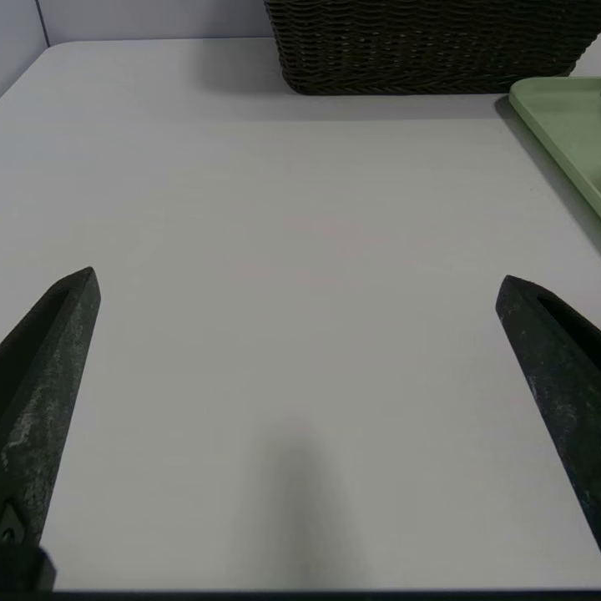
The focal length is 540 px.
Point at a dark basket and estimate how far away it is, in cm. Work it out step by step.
Location: (361, 47)
Edges: (278, 47), (587, 47)
Size in pixels = 587 − 278 = 309 px
Real size ≈ 24.0 cm
Depth = focal length × real size ÷ size in pixels = 540 × 24.0 ÷ 309 = 41.9 cm
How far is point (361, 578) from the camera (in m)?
0.17
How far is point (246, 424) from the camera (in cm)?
20.9
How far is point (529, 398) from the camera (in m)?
0.21
